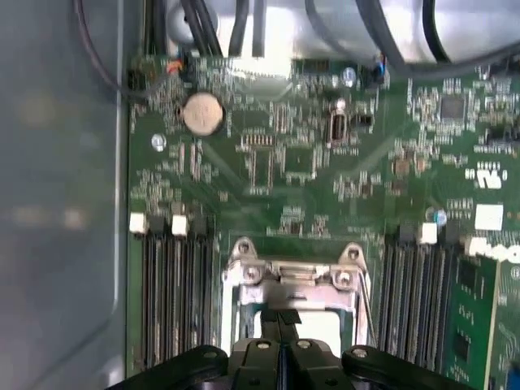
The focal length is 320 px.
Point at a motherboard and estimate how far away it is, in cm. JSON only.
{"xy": [327, 190], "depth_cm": 16.6}
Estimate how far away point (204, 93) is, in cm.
16.1
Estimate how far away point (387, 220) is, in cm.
16.5
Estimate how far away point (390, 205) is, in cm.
16.5
